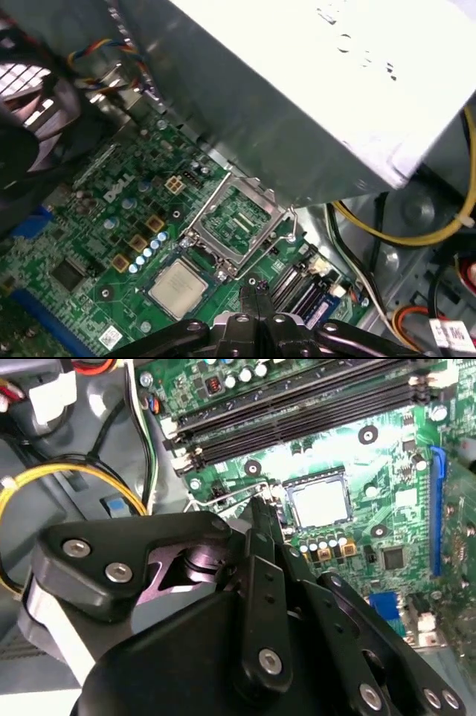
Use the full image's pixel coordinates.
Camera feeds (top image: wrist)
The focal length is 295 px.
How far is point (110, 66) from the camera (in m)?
0.191
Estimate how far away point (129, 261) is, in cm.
21.0
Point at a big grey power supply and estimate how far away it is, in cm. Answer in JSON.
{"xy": [298, 111], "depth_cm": 9.1}
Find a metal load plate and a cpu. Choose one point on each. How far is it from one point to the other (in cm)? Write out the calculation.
Metal load plate: pixel (237, 217), depth ≈ 22.4 cm
Cpu: pixel (177, 286), depth ≈ 20.9 cm
Difference in the image plane ≈ 6.4 cm
Depth difference = 22.4 − 20.9 = 1.5 cm
Distance = √(difference in the image plane² + depth difference²) = √(6.4² + 1.5²) = 6.6 cm
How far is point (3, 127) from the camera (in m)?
0.116
